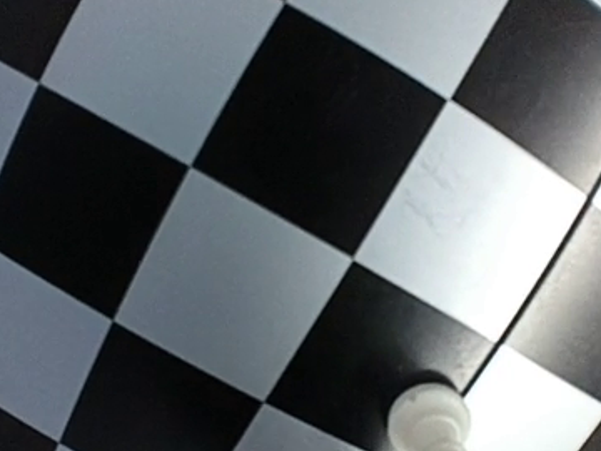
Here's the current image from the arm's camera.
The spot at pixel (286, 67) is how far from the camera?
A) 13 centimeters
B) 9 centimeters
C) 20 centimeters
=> B)
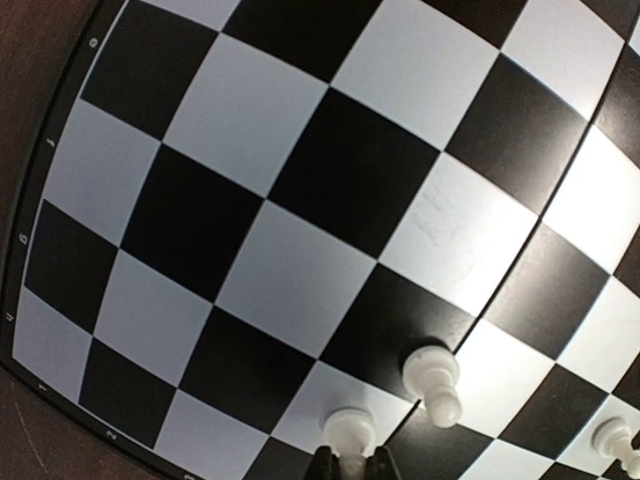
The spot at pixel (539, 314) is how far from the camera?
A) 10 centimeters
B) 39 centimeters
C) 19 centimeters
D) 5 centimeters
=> A)
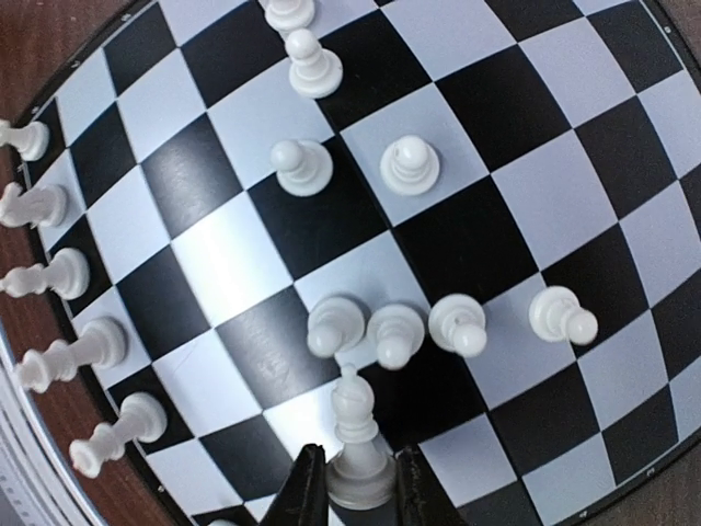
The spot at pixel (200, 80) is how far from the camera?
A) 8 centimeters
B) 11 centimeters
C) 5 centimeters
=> B)
